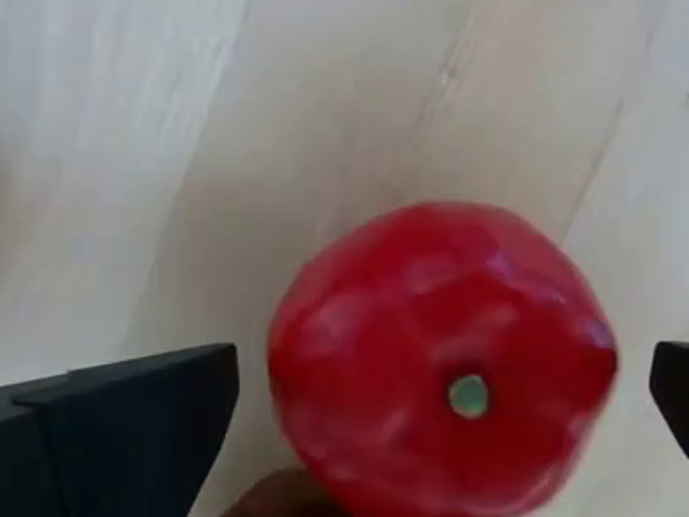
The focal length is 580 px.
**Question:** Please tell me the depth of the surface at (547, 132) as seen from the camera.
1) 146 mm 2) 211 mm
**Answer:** 1

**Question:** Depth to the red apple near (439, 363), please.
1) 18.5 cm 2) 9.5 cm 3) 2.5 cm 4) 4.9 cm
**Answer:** 2

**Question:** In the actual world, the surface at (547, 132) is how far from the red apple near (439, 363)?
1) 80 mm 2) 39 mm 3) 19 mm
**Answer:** 1

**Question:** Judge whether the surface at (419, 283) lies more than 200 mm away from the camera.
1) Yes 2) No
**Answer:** 2

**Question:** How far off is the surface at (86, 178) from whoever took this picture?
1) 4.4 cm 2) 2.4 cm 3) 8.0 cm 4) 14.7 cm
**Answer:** 4

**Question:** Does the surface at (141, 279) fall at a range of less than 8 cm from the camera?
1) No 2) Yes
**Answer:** 1

